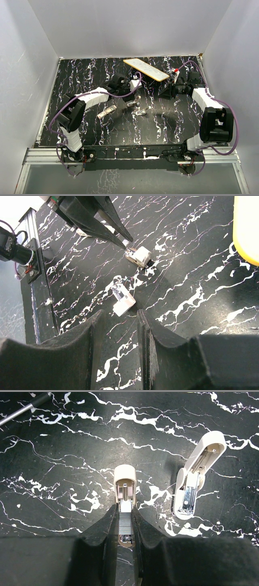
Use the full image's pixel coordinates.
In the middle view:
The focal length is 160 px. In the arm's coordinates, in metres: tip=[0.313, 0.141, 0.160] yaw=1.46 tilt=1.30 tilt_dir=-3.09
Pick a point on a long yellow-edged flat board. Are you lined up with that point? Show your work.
Long yellow-edged flat board: at (248, 228)
Spot straight below the gripper: (165, 331)
Gap right in the image ≈ 0.110 m
Gap up in the image ≈ 0.048 m
Image right, in the arm's axes = (cos(yaw), sin(yaw)) = (cos(1.46), sin(1.46)) = (0.111, 0.994)
Image up, in the arm's axes = (-sin(yaw), cos(yaw)) = (-0.994, 0.111)
Move = gap right × image right + gap up × image up = 0.110 × (0.111, 0.994) + 0.048 × (-0.994, 0.111) = (-0.036, 0.115) m
Target = tip + move = (0.313, 0.141) + (-0.036, 0.115) = (0.277, 0.256) m
Length of the move = √((-0.036)² + 0.115²) = 0.121 m
Lined up (within 0.02 m)? 0.121 ≥ 0.02, so no
